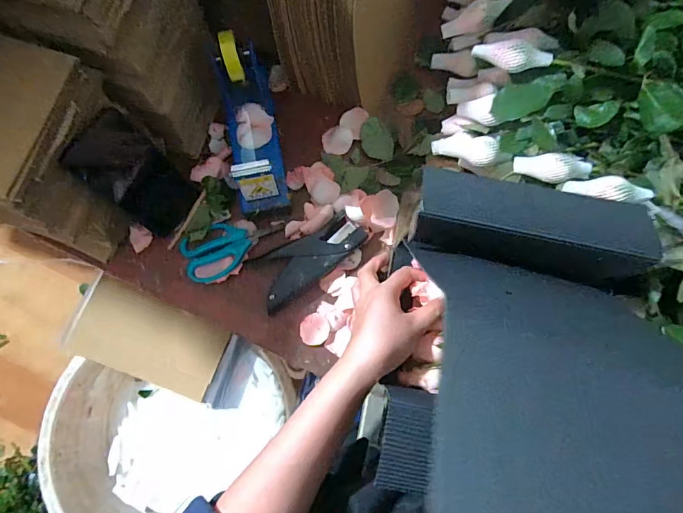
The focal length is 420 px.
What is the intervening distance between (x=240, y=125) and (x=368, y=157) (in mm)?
168

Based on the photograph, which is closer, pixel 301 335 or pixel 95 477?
pixel 301 335

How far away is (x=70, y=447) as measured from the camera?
0.94 m

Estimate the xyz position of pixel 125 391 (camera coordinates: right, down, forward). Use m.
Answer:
(-0.579, 0.360, 1.125)

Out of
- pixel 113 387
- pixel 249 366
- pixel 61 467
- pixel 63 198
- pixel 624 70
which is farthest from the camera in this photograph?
pixel 113 387

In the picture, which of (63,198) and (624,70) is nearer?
(63,198)

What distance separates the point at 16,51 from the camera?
1.265ft

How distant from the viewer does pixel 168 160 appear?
51.0 cm

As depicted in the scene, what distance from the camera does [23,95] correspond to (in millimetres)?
400

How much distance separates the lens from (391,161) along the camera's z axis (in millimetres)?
556

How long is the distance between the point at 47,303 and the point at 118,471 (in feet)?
2.16

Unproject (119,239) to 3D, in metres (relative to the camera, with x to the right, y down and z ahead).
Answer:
(-0.283, -0.022, 0.536)

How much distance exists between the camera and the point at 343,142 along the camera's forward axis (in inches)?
22.12

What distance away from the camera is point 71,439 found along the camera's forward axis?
0.94m

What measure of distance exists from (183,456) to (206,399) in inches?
24.39

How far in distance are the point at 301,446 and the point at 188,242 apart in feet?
0.98

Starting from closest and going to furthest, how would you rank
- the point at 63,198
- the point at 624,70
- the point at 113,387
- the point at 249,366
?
the point at 63,198, the point at 624,70, the point at 249,366, the point at 113,387

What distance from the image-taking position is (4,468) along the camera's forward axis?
109.2 cm

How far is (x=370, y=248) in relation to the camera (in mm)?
539

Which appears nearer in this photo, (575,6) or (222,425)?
(575,6)

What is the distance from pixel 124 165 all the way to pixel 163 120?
0.07 m

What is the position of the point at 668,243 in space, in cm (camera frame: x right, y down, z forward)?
(32.2, -1.3, 41.4)

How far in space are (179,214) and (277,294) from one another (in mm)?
171
